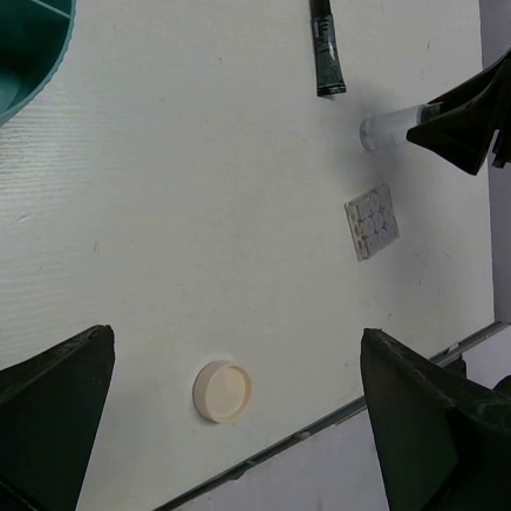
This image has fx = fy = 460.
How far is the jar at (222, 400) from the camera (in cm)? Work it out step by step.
True size ≈ 5.1 cm
Endpoints: (222, 360), (222, 423)
Apparent size = 423 - 360 = 63 px
Distance = focal length * true size / apparent size = 460 * 5.1 / 63 = 37.2 cm
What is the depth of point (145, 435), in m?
0.341
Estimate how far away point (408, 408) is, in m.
0.103
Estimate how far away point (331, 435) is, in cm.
47.7
